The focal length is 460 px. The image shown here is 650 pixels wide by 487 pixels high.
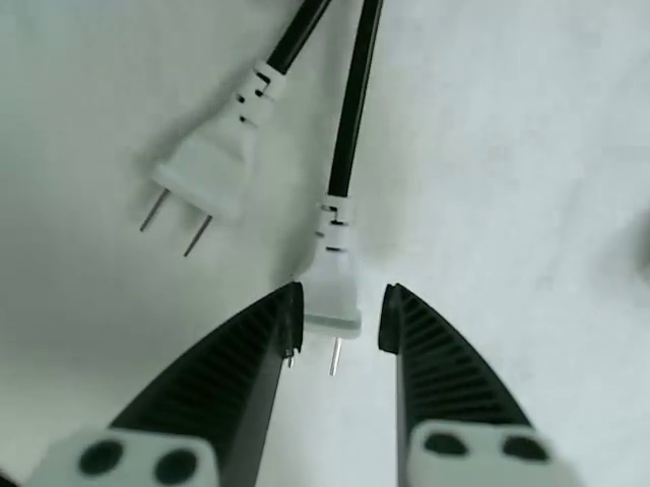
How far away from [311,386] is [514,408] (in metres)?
0.074

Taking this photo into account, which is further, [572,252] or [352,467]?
[352,467]

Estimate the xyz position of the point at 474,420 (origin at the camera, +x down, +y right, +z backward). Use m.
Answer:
(0.031, 0.025, -0.081)

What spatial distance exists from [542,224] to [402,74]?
0.188 ft

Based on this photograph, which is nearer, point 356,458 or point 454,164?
point 454,164

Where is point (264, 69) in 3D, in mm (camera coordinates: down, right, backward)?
(-43, -17, -112)

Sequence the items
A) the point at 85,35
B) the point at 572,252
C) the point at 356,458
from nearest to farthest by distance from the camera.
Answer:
1. the point at 85,35
2. the point at 572,252
3. the point at 356,458

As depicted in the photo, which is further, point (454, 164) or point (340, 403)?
point (340, 403)

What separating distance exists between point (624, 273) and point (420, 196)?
6.5 cm

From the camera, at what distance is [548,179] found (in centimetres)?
12.5

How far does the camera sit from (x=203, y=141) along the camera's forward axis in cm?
11.7

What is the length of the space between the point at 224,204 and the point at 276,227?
15 mm

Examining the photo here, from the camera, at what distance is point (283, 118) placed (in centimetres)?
11.8

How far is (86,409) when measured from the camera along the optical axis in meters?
0.146

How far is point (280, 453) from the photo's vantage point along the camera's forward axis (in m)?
0.152

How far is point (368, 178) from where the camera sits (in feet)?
0.406

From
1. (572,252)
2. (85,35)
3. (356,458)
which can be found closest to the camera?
(85,35)

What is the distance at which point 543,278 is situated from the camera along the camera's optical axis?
134 mm

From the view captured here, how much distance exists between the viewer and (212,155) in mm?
118

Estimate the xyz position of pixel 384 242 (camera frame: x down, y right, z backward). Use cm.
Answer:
(0.0, 1.4, -13.0)

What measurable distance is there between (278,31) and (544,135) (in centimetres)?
7.3

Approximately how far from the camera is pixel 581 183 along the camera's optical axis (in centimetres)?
12.5

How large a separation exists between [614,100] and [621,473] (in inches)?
4.94
